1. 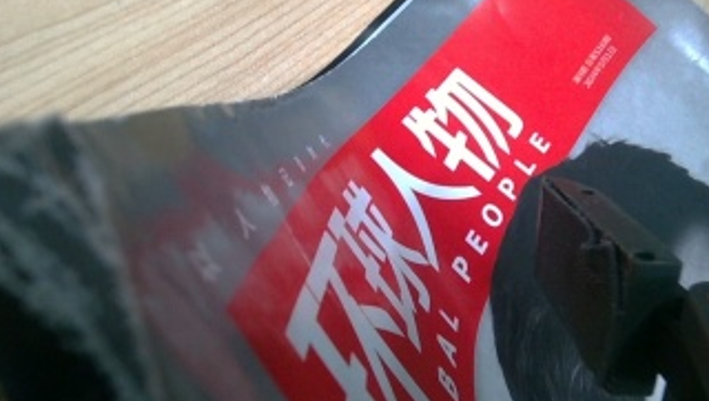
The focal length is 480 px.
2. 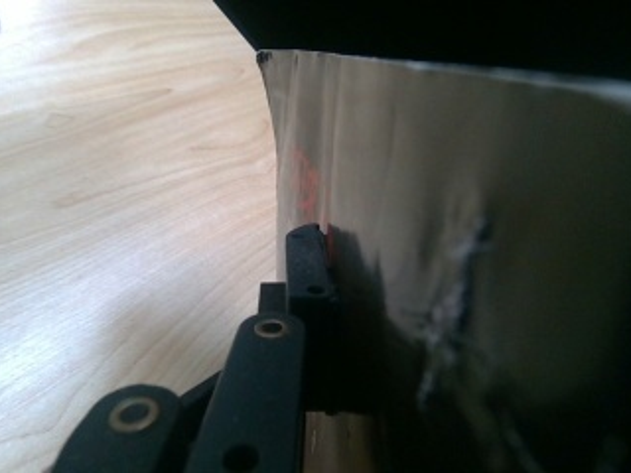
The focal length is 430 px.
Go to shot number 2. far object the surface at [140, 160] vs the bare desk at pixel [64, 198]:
surface at [140, 160]
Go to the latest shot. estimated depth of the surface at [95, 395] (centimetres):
21.8
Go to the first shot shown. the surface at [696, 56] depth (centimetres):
14.2
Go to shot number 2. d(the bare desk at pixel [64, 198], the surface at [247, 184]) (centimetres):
14.3
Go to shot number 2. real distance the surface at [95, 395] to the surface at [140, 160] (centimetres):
16.4
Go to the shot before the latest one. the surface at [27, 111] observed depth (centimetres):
11.6
